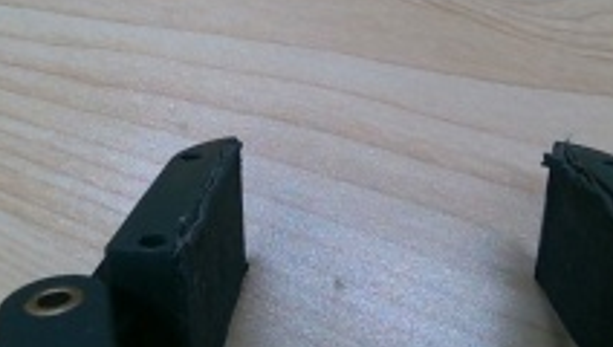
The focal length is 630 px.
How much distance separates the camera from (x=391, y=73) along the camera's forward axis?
0.13 m

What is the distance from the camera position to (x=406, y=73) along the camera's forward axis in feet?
0.44

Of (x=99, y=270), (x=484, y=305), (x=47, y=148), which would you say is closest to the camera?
(x=99, y=270)

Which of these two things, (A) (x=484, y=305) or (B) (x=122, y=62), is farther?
(B) (x=122, y=62)

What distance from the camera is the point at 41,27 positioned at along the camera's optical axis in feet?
0.48

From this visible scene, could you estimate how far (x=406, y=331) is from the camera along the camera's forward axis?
0.10m

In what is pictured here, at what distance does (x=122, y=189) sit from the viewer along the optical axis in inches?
4.72

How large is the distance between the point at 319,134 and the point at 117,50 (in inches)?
1.99

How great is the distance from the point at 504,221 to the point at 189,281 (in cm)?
6.5

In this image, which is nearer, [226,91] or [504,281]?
[504,281]

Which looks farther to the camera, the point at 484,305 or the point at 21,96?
the point at 21,96

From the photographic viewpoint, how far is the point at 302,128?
127mm

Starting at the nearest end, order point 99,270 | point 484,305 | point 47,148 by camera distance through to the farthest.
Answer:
point 99,270
point 484,305
point 47,148

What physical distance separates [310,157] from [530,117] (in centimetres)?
4.6

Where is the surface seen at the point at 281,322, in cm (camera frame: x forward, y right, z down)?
(10.4, -0.4, 2.5)

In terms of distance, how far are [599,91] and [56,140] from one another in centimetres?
11.2

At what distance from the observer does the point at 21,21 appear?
0.15 meters

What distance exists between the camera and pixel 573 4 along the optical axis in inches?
5.72

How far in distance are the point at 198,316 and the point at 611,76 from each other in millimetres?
105

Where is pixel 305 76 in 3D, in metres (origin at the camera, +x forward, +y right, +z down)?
(0.135, 0.000, -0.021)

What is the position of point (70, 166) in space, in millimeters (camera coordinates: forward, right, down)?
(123, -45, -1)

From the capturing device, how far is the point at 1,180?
0.400 feet

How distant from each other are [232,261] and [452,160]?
51 mm
